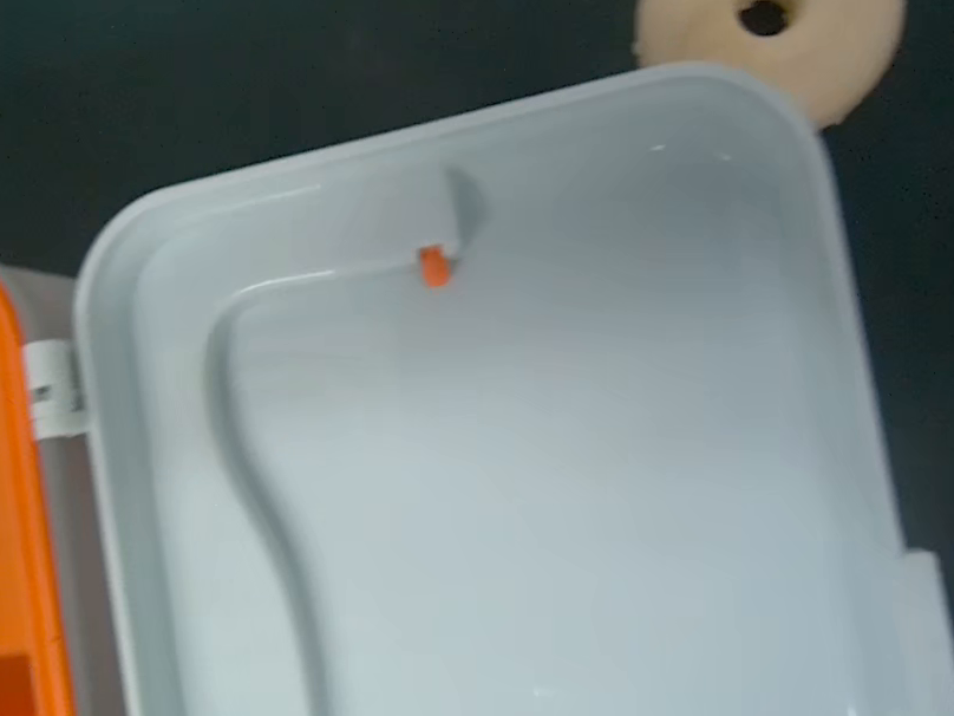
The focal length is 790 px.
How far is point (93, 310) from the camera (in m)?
0.18
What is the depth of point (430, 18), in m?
0.28
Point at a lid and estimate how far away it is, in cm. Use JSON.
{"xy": [517, 574], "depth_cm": 18.0}
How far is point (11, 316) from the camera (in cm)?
17.6
